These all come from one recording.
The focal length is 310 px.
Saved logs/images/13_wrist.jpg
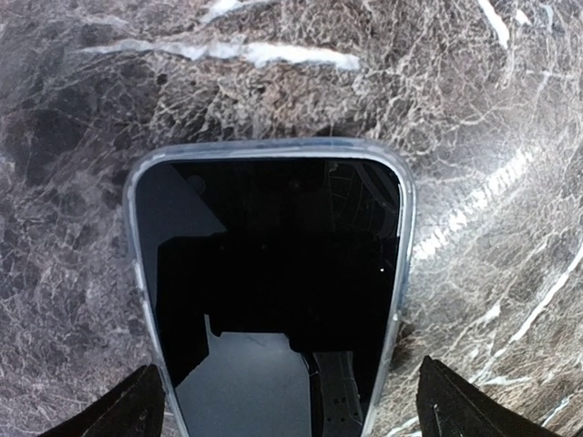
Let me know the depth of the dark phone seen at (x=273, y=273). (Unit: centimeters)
8.6 cm
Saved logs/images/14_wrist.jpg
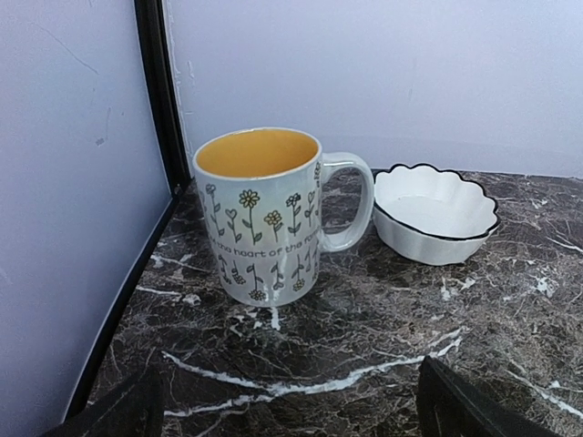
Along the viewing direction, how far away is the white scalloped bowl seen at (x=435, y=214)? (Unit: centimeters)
32.2 cm
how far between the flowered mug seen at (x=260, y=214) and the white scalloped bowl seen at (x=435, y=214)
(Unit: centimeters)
22.9 cm
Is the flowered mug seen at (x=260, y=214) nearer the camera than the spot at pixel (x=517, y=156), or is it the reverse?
the flowered mug seen at (x=260, y=214)
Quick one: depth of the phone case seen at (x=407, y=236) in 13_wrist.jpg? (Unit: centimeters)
8.0 cm
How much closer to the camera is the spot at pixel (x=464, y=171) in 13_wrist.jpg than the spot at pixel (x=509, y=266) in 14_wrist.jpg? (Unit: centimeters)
17.3 cm
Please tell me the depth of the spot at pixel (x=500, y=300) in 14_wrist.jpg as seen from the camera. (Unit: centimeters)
22.5 cm
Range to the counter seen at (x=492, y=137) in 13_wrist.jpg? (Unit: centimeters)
8.1 cm
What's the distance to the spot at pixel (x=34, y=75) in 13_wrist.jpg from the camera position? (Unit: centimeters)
7.5 cm
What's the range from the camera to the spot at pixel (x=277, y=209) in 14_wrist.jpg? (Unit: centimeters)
18.5 cm
